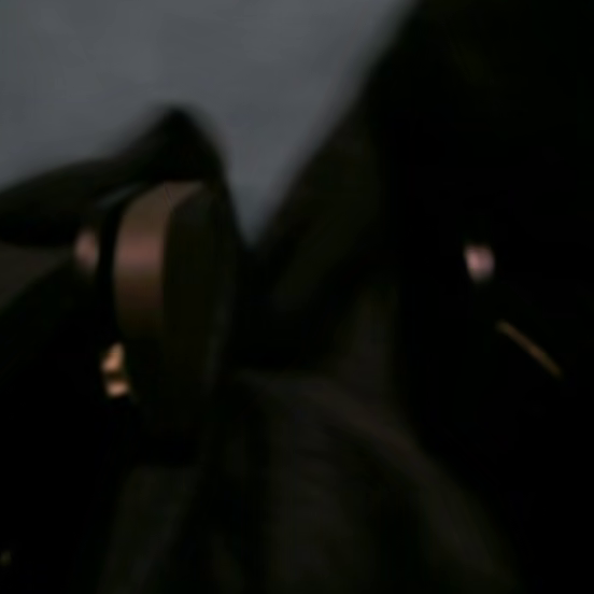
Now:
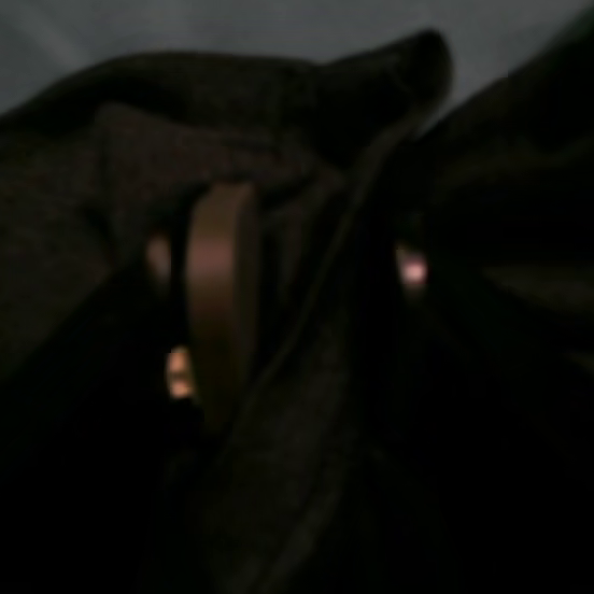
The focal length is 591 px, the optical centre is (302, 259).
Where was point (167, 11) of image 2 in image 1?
out of view
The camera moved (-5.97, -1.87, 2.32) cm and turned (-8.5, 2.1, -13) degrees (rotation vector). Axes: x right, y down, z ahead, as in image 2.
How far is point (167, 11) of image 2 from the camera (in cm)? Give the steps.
Same point in image 1: out of view, so can't triangulate
Depth by eye ≈ 15.0 cm
